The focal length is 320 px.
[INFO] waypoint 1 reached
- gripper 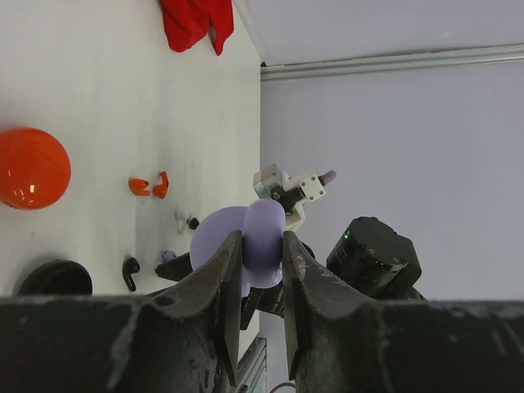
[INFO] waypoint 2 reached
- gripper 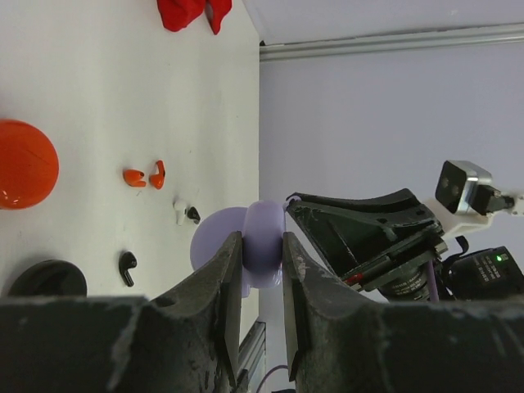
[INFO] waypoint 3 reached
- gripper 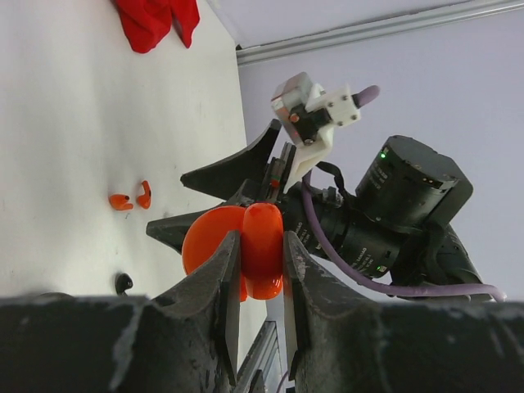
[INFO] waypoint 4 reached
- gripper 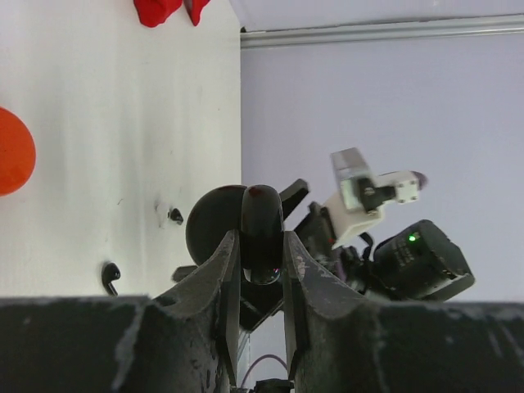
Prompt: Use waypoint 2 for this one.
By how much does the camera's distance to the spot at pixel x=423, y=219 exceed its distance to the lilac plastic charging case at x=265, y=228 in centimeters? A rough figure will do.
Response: 12 centimeters

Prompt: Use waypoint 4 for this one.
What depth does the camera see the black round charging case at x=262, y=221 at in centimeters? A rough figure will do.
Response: 14 centimeters

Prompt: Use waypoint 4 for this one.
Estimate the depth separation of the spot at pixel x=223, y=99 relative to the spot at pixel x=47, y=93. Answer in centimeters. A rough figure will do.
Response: 43 centimeters

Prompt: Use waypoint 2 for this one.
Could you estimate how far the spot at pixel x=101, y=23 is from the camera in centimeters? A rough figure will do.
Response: 25 centimeters

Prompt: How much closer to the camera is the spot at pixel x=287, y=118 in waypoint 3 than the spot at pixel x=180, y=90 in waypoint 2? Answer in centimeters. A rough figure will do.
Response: 18 centimeters

